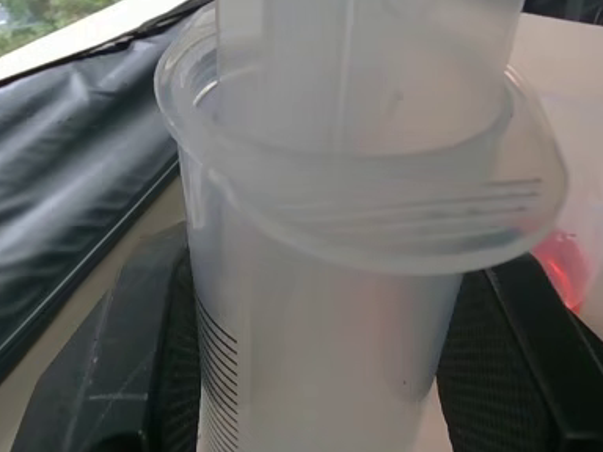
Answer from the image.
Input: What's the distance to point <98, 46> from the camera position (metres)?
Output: Around 0.458 m
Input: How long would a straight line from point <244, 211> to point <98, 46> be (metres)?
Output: Around 0.440 m
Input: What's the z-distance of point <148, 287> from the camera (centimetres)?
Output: Around 7.2 cm
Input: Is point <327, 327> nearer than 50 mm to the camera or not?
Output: No
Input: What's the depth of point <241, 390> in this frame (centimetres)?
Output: Around 8.1 cm
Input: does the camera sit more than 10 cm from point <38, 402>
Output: No
